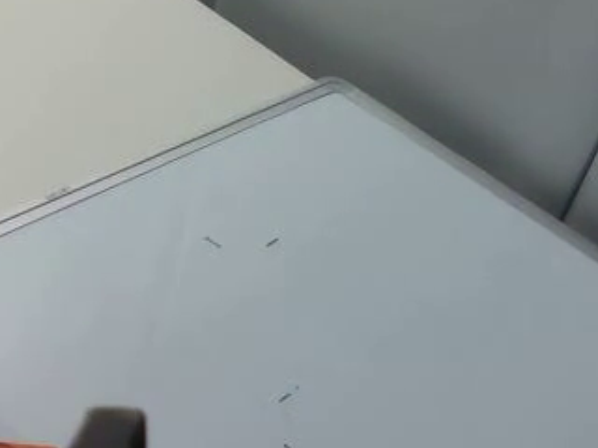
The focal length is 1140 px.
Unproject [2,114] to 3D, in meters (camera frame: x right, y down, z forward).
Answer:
(-0.216, -0.080, 0.814)

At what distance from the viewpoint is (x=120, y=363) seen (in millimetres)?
651

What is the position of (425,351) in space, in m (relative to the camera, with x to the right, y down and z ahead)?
(0.077, 0.079, 0.718)

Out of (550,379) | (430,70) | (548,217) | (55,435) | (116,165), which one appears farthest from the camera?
(430,70)

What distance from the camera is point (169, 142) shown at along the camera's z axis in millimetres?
836

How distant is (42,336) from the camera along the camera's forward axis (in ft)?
2.138

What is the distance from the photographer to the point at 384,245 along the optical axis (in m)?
0.790

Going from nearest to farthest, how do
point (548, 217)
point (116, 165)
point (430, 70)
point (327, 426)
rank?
point (327, 426) < point (116, 165) < point (548, 217) < point (430, 70)

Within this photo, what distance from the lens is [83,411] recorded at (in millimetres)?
618

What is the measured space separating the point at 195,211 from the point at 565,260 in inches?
10.35

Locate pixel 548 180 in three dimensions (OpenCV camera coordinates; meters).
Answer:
(0.186, -0.033, 0.879)

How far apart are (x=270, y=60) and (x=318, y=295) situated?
0.965ft

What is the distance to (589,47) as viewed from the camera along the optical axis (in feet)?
2.675

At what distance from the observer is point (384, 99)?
96.3cm

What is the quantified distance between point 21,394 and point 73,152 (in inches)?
9.26

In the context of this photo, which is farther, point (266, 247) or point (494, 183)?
point (494, 183)

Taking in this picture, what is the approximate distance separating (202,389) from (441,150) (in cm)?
33.5

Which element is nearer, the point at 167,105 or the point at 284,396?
the point at 284,396

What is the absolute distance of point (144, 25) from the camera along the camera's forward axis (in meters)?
0.959

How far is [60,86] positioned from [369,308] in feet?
0.997

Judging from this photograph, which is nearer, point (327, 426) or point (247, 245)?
point (327, 426)

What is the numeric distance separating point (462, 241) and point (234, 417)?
0.816 ft

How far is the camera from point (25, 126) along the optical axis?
0.810 metres
